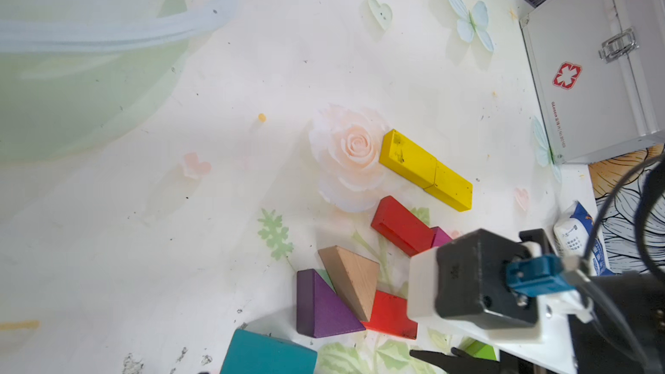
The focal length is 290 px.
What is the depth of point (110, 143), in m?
0.167
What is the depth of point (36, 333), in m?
0.138
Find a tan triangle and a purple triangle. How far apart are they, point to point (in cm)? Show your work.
Tan triangle: at (352, 271), depth ≈ 20.8 cm
Purple triangle: at (326, 318), depth ≈ 19.0 cm
Gap in the image plane ≈ 3.1 cm
Depth gap = 20.8 − 19.0 = 1.8 cm
Total distance = √(gap in the image plane² + depth gap²) = √(3.1² + 1.8²) = 3.6 cm
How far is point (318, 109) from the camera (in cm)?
24.9
